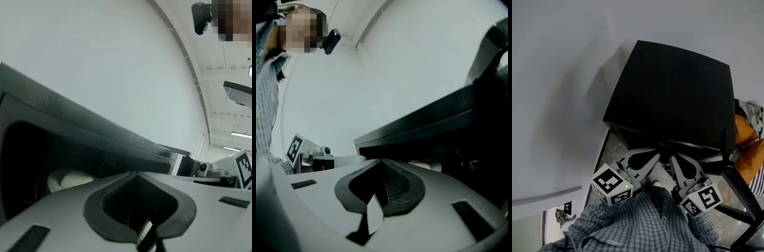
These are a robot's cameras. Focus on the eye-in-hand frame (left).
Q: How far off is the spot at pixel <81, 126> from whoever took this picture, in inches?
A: Looks like 3.1in.
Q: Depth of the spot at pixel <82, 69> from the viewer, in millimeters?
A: 413mm.
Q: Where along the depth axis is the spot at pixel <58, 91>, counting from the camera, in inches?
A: Looks like 14.6in.
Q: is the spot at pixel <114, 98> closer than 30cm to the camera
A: No
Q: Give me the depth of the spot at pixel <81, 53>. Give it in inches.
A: 15.4in from the camera.
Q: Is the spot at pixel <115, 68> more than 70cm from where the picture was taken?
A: No
